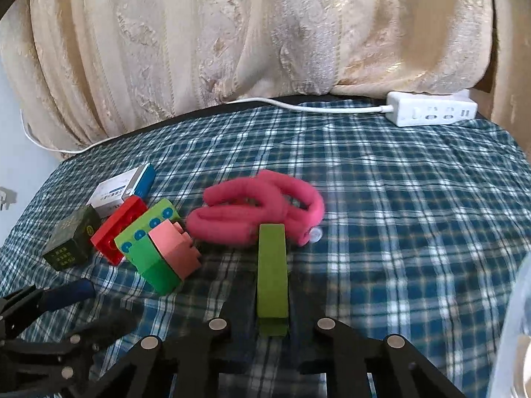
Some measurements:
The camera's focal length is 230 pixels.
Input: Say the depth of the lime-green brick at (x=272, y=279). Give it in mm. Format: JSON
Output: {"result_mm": 110}
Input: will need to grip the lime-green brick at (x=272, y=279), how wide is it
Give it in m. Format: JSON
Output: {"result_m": 0.015}
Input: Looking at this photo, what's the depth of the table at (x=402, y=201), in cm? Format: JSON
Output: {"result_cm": 17.2}
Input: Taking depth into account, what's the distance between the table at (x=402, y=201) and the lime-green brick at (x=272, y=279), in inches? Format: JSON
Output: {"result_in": 5.3}
